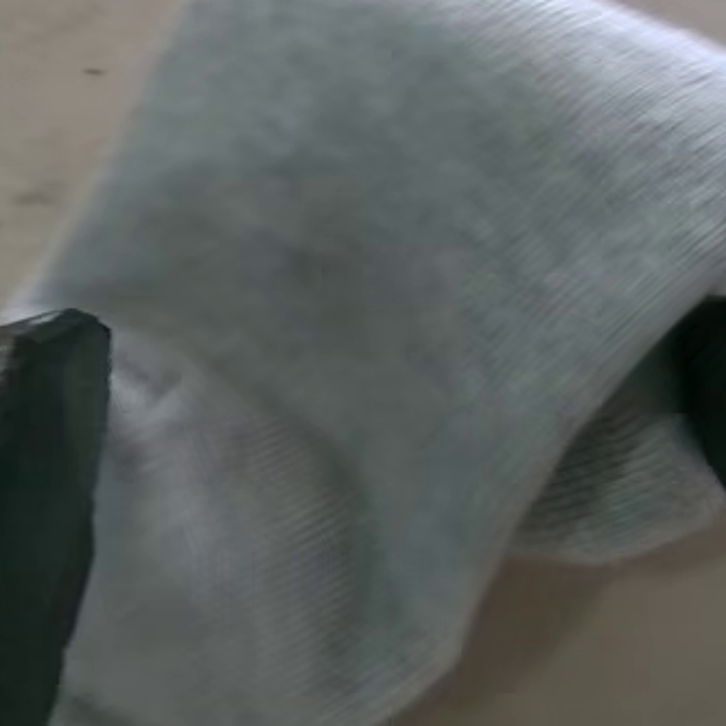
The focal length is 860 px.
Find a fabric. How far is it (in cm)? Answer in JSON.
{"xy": [401, 226], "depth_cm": 9.6}
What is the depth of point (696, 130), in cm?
8.3
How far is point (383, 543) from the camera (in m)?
0.093
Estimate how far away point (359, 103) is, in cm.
10.0
